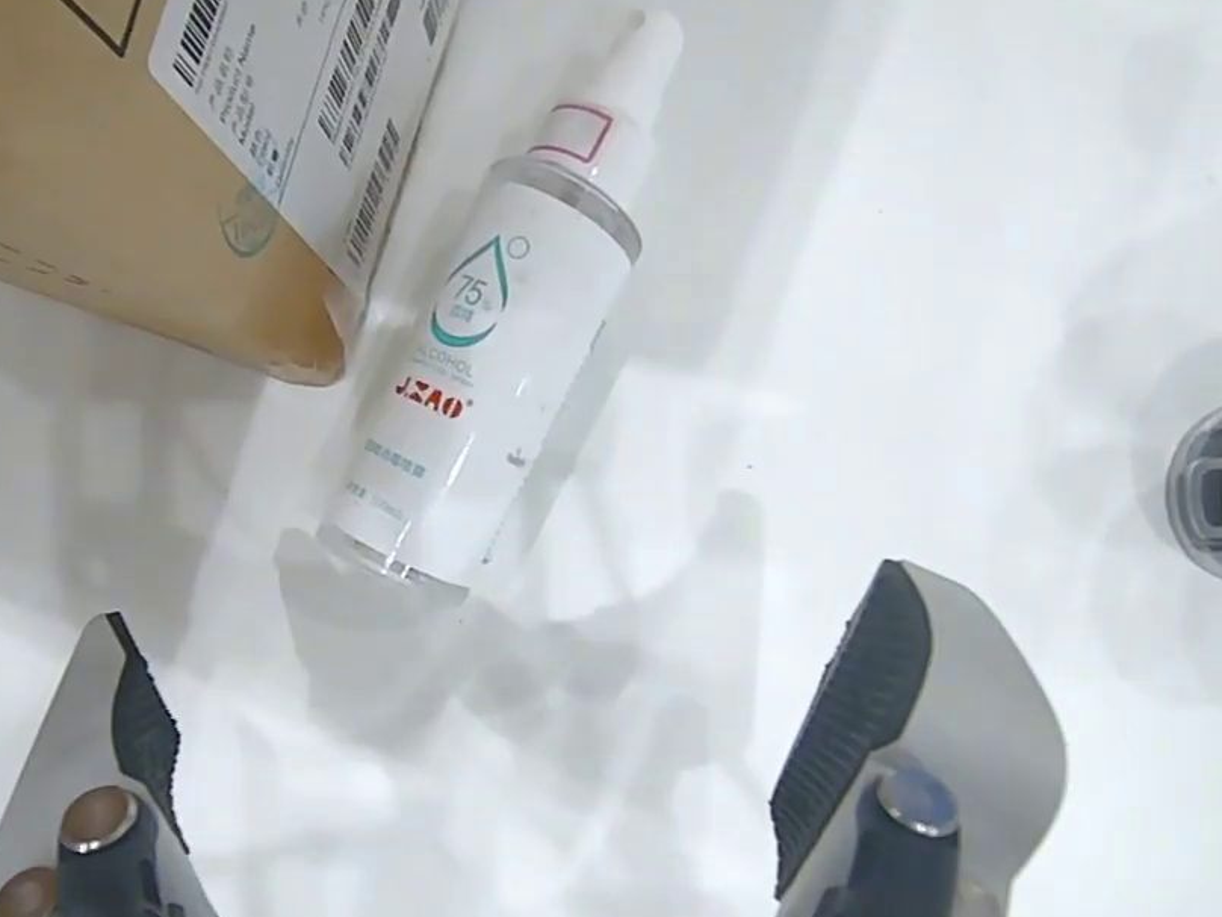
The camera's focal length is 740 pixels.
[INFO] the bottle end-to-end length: 15.0 cm
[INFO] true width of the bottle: 3.6 cm
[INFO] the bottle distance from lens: 16.0 cm
